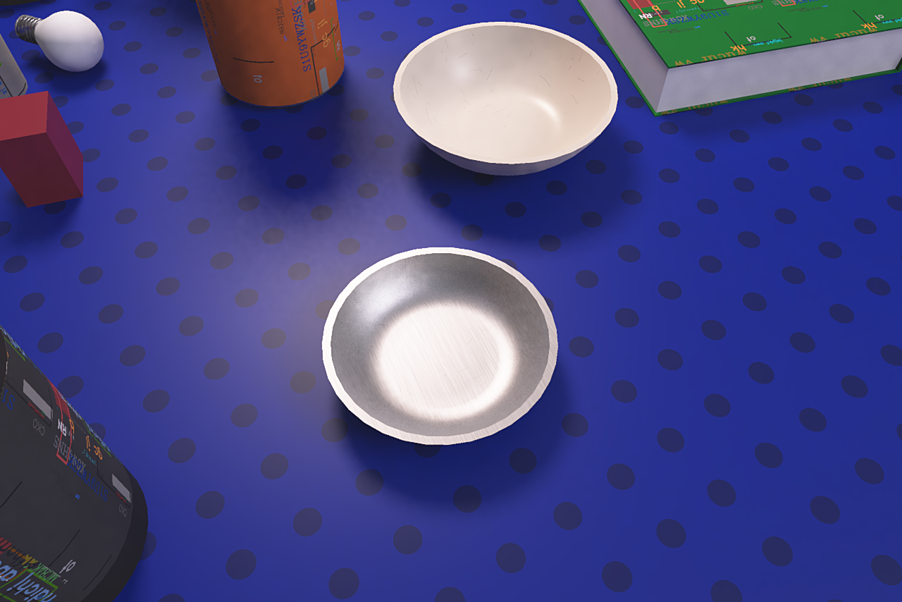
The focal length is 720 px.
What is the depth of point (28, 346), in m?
0.286
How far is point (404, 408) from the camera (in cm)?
26.5
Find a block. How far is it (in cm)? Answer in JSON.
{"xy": [39, 150], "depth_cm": 31.0}
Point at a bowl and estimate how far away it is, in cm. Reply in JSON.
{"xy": [440, 345], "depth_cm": 28.2}
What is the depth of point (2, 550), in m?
0.177
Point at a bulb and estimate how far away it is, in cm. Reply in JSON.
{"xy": [64, 39], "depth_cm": 36.7}
